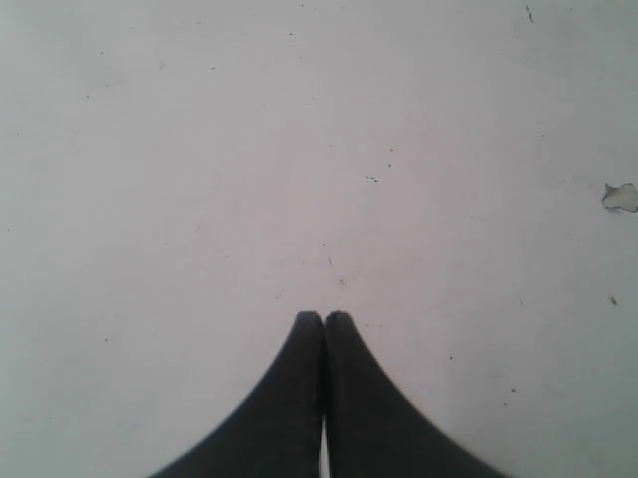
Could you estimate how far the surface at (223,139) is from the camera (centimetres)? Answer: 37.6 cm
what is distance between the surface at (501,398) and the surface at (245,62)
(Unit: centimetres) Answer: 35.1 cm
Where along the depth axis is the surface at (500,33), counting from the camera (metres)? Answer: 0.409 m
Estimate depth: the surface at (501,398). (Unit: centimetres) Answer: 21.8 cm
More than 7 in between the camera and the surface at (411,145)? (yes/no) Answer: Yes
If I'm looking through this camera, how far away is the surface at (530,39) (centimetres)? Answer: 39.7 cm
